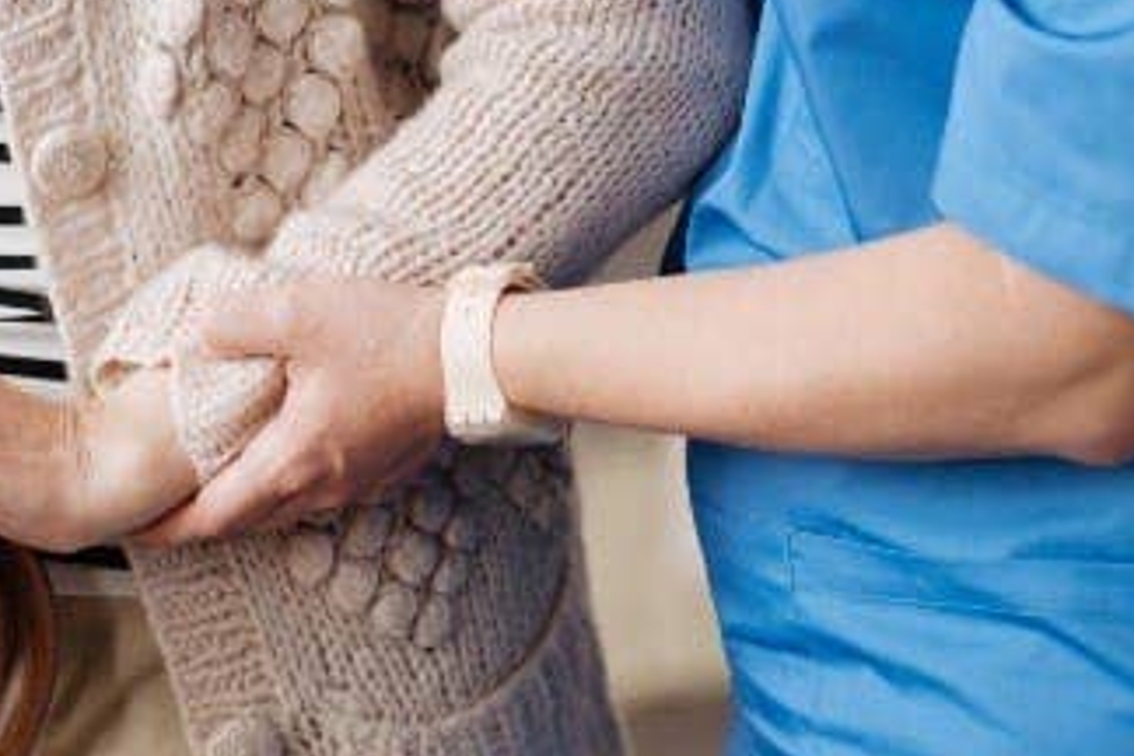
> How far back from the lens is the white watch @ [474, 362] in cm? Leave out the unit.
152
